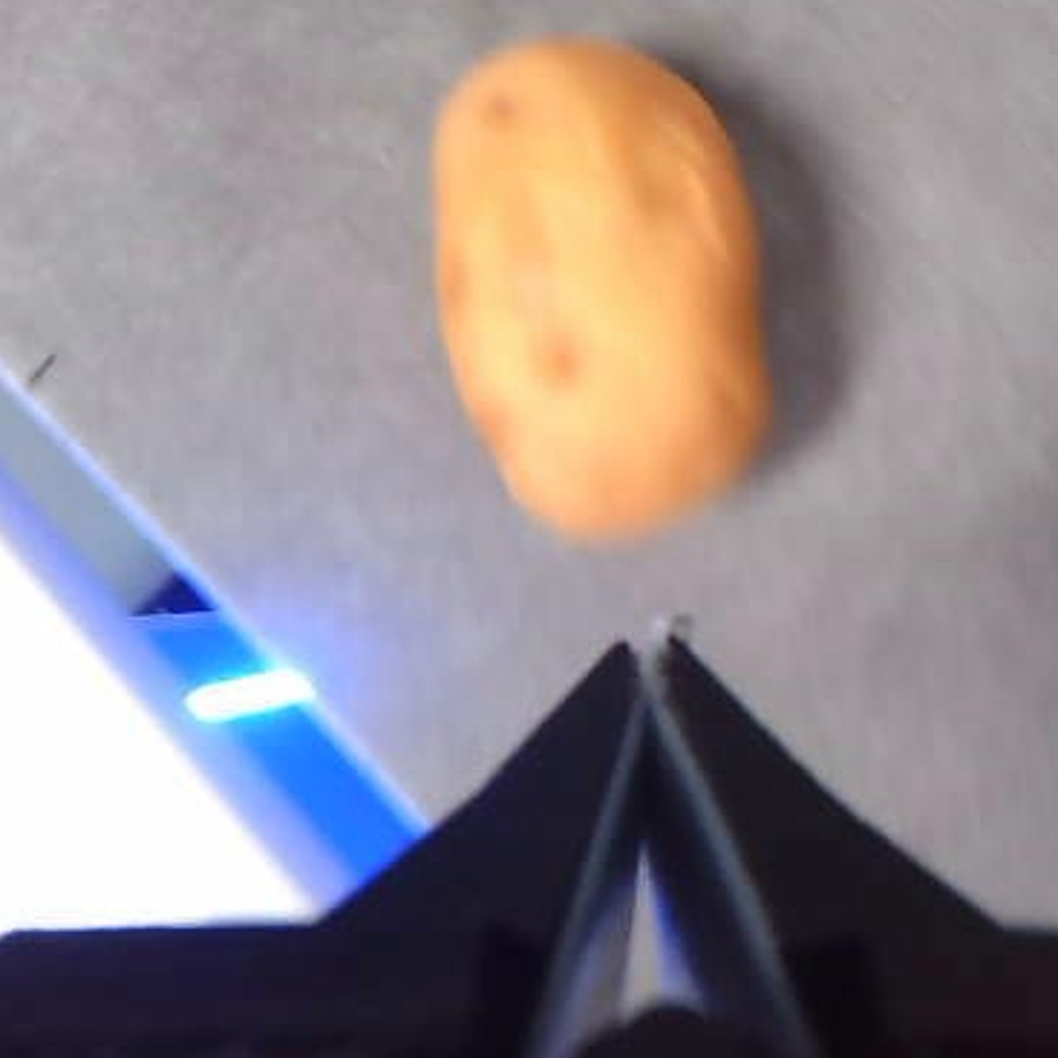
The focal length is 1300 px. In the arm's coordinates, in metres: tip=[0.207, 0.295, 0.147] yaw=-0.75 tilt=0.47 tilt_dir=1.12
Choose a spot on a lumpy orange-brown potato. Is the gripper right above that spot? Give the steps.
Lumpy orange-brown potato: at (598, 278)
Where the gripper would land: (748, 593)
Error right in the image ≈ -0.023 m
Error up in the image ≈ 0.057 m
Image right, in the arm's axes = (cos(yaw), sin(yaw)) = (cos(-0.75), sin(-0.75)) = (0.732, -0.682)
Image up, in the arm's axes = (-sin(yaw), cos(yaw)) = (0.682, 0.732)
Move = error right × image right + error up × image up = -0.023 × (0.732, -0.682) + 0.057 × (0.682, 0.732) = (0.022, 0.057) m
Goal = tip + move = (0.207, 0.295) + (0.022, 0.057) = (0.229, 0.352) m
Length of the move = √(0.022² + 0.057²) = 0.061 m
Lined up (within 0.02 m)? 0.061 ≥ 0.02, so no
